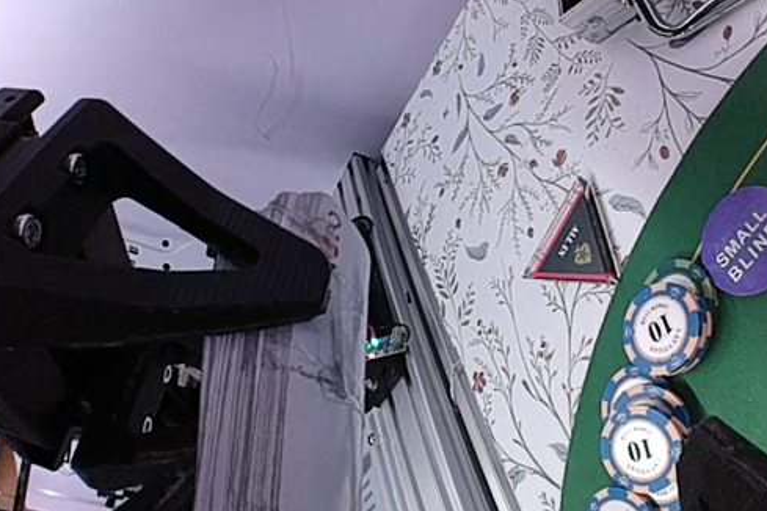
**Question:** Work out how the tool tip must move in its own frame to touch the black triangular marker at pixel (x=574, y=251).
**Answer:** Right: 0.061 m, then down: 0.066 m, then forward: 0.180 m

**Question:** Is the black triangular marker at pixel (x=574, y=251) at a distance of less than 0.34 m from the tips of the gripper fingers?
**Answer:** Yes

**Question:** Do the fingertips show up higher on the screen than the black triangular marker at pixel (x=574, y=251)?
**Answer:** No

